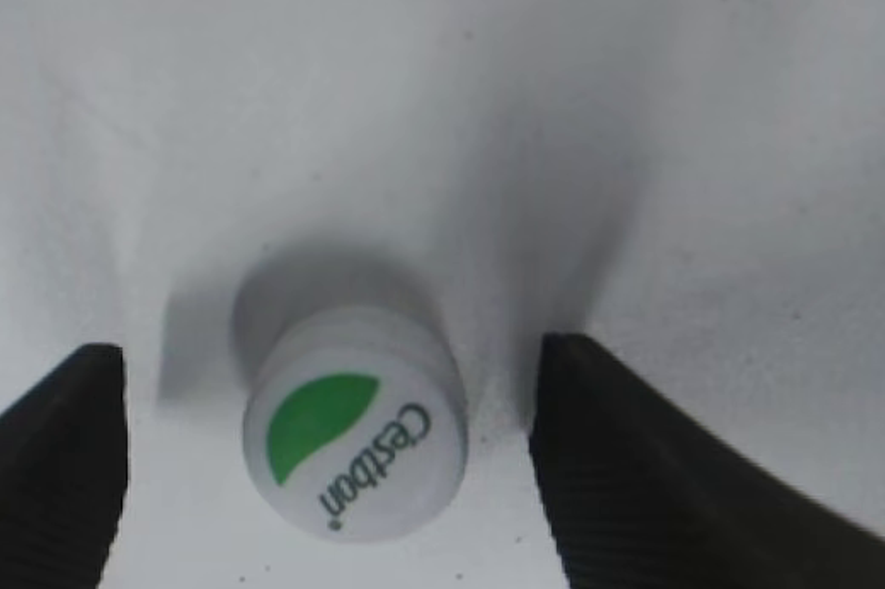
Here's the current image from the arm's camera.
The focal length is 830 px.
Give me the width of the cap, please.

My estimate is 2.9 cm.

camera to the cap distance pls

Somewhere near 10.7 cm.

